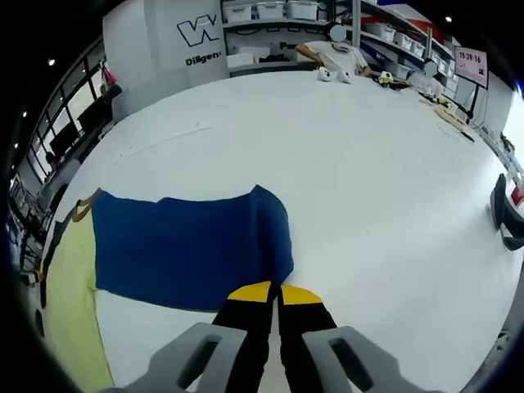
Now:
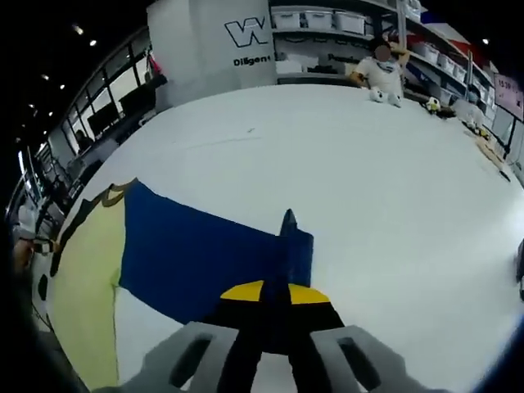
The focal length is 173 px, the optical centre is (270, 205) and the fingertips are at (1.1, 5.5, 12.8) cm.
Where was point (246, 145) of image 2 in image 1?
[204, 136]
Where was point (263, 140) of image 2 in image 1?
[219, 129]
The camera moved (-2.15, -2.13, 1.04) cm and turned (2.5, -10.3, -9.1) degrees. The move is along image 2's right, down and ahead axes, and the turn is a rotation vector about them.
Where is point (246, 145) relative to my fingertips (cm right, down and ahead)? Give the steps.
Match in image 1: (204, 136)
Lens distortion: too large to triangulate
Depth by eye ≈ 29.8 cm
Right of the camera ≈ -4.4 cm
Down from the camera ≈ -10.8 cm
From the fingertips = (right, down, depth) - fingertips = (-4.4, -10.8, 29.8) - (1.1, 5.5, 12.8) = (-5.5, -16.3, 17.0) cm
Is that point where the fingertips would close? no
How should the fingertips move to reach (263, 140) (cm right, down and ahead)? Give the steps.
Match in image 1: (219, 129)
Lens distortion: small
Corrected for the turn = (219, 129) rotated by (-2.5, 10.3, 9.1) degrees = (263, 136)
Parallax in y = 136 - 140 = -4 px, too small to triangulate
Depth by eye ≈ 30.3 cm
Right of the camera ≈ -1.4 cm
Down from the camera ≈ -11.9 cm
From the fingertips = (right, down, depth) - fingertips = (-1.4, -11.9, 30.3) - (1.1, 5.5, 12.8) = (-2.5, -17.4, 17.5) cm
Is that point where the fingertips would close? no
